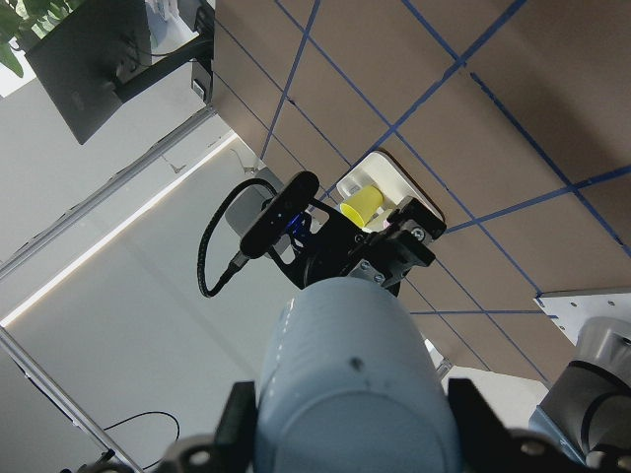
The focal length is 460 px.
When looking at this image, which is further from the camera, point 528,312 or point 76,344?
point 76,344

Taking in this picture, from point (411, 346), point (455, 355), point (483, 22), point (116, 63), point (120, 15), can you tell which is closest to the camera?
point (411, 346)

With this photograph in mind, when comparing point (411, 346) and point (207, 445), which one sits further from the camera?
point (411, 346)

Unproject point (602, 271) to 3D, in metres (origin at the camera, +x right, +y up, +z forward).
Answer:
(0.450, -0.055, 0.722)

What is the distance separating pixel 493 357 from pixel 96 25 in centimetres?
132.2

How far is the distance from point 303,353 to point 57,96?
3.909 ft

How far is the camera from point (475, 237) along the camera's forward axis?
92.5 centimetres

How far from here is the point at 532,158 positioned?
2.179ft

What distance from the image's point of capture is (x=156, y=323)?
2517 mm

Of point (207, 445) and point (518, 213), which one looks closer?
point (207, 445)

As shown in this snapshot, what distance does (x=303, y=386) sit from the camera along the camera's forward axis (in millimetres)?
140

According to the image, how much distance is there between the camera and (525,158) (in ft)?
2.21

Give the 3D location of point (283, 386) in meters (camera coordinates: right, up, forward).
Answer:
(-0.011, -0.047, 0.144)

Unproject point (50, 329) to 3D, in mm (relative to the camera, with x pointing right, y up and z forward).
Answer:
(-1404, -490, 2407)

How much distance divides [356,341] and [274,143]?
4.070 feet

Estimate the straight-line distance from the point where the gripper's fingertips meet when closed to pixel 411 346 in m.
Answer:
0.03

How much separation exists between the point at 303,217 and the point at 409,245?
0.398ft

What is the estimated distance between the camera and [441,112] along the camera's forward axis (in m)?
0.74

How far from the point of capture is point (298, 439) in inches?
5.35

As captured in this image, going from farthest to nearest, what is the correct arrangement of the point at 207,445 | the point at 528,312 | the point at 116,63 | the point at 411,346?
the point at 116,63 → the point at 528,312 → the point at 411,346 → the point at 207,445

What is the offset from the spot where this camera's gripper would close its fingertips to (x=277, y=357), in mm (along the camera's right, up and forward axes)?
(-26, 14, 6)

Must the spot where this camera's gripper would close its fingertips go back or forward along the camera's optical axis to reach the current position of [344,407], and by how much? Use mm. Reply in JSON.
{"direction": "back", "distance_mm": 24}

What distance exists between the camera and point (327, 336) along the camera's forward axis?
0.16m

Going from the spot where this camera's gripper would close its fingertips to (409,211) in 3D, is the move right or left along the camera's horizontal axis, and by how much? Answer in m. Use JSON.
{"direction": "right", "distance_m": 0.046}

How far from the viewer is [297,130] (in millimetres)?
1175

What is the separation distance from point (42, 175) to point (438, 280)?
7.742 feet

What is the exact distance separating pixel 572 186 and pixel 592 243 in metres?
0.11
